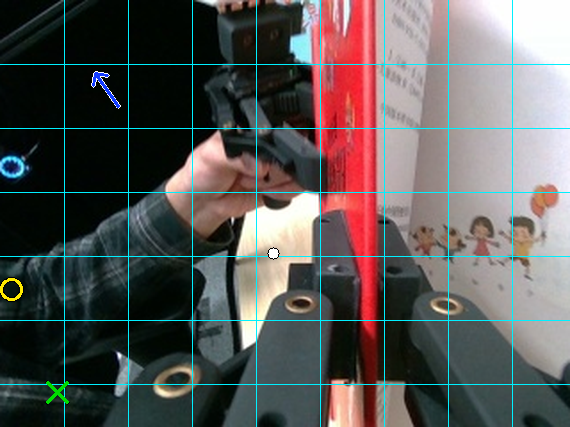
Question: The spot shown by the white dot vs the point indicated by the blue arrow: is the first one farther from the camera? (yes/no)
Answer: no

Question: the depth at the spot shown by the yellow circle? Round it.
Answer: That's 40 cm.

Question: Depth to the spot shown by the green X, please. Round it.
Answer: Roughly 35 cm from the viewpoint.

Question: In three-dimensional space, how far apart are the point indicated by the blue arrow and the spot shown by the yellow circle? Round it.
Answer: Straight line: 80 cm.

